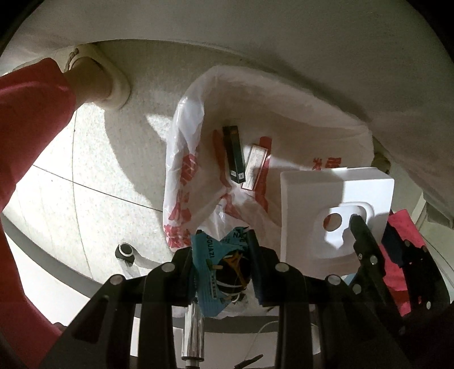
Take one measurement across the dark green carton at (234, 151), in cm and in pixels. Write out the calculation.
True span ≈ 12.0 cm
Edges: (229, 125), (240, 183)
Span in the image = √((240 − 229)² + (183 − 125)²) = 59 px
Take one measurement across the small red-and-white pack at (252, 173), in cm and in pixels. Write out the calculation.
True span ≈ 9.9 cm
Edges: (248, 190), (260, 146)
Span in the image = √((260 − 248)² + (190 − 146)²) = 46 px
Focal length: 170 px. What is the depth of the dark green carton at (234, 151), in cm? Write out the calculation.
Distance = focal length × true span / span in the image = 170 × 12.0 / 59 = 34.6 cm
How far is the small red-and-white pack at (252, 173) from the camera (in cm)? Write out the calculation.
Distance = focal length × true span / span in the image = 170 × 9.9 / 46 = 36.6 cm
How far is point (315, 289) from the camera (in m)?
0.064
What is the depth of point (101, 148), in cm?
34.1
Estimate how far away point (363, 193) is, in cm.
9.3
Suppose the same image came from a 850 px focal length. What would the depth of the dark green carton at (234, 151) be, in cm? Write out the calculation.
Distance = focal length × true span / span in the image = 850 × 12.0 / 59 = 172.9 cm
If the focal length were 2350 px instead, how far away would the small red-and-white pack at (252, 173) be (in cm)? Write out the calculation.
Distance = focal length × true span / span in the image = 2350 × 9.9 / 46 = 505.8 cm
